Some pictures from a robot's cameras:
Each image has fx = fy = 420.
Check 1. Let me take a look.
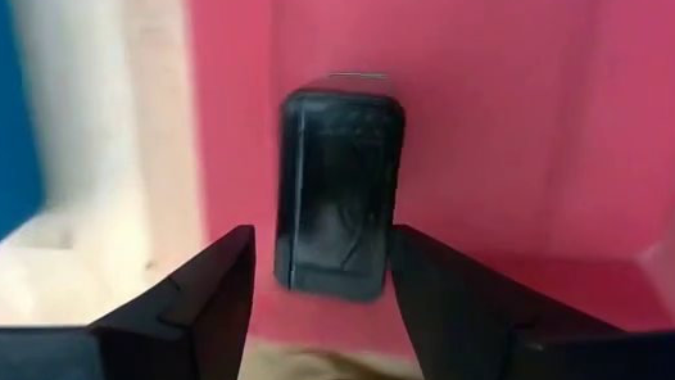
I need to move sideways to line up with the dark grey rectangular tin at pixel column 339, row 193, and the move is 4 mm right.
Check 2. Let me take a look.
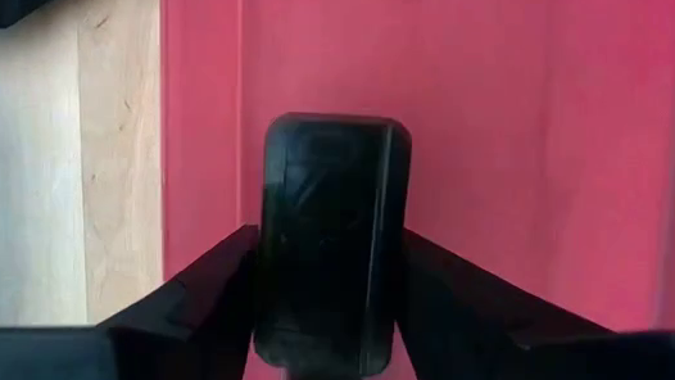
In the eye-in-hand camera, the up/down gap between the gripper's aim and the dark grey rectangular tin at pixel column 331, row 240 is 14 mm up.
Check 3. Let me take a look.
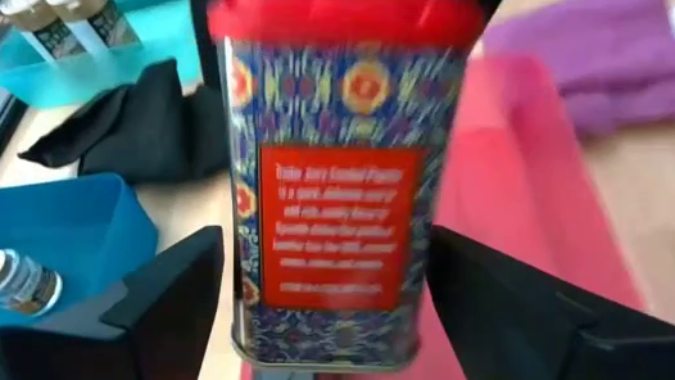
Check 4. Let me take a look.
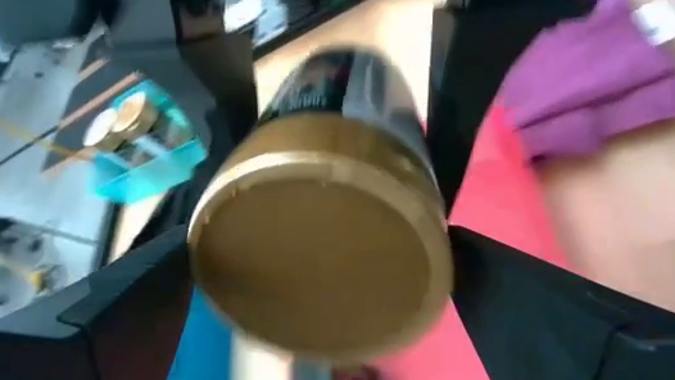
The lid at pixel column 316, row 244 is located 26 mm from the end effector's fingertips.
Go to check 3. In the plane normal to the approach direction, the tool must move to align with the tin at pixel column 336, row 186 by 1 mm right and 26 mm up.
